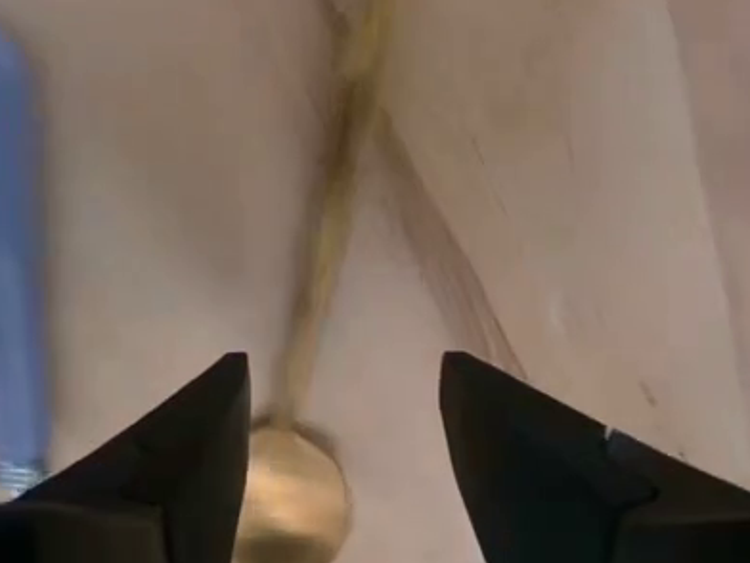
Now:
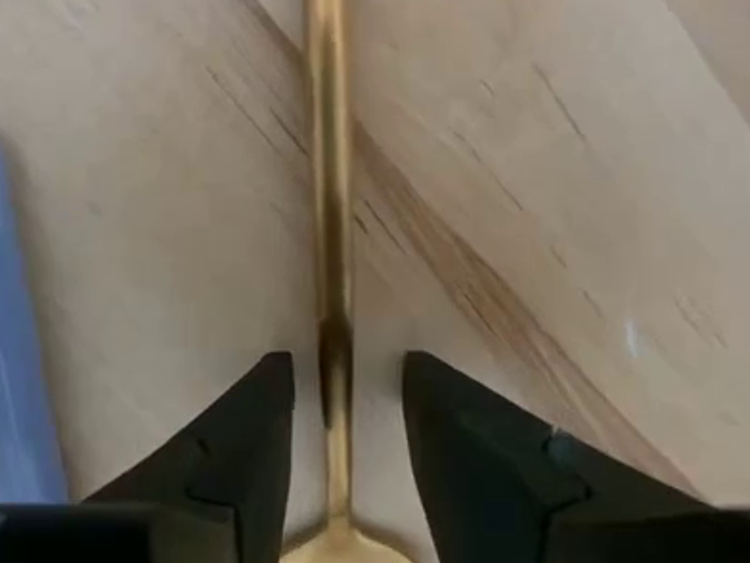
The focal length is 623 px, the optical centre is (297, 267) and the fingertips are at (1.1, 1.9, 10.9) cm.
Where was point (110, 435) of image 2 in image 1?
[95, 328]
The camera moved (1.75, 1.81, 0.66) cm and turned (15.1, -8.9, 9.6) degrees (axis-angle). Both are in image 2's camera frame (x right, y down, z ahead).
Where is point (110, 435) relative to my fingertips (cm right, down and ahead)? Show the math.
Same point in image 1: (95, 328)
Lens distortion: small
Corrected for the turn = (95, 328) rotated by (-15.1, 8.9, -9.6) degrees = (215, 523)
Disparity in x = 215 - 110 = 105 px
Pixels from centre = 215 - 297 = -82 px
Depth = (focal length · move right - pixels from centre · move ahead) / disparity = (623 · 1.75 - (-82) · 0.66) / 105 = (1090.25 - (-54.12)) / 105 = 1144.37 / 105 = 10.9 cm
Right of the camera = (x - centre x) · depth / focal length = (110 - 297) · 10.9 / 623 = -3.3 cm
Down from the camera = (y - centre y) · depth / focal length = (435 - 267) · 10.9 / 623 = 2.9 cm
Offset = (right, down, depth) - fingertips = (-3.3, 2.9, 10.9) - (1.1, 1.9, 10.9) = (-4.4, 1.0, 0.0) cm
Between the fingers? maybe
